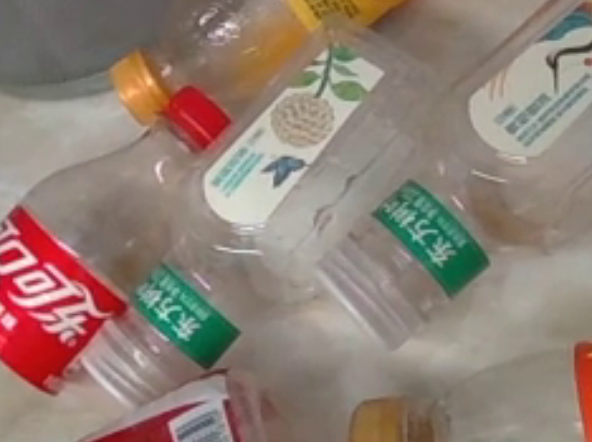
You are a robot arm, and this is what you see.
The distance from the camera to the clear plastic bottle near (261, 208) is 34.6 centimetres.
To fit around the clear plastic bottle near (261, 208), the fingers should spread 5.6 centimetres.
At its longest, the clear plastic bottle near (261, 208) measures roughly 15.9 centimetres.
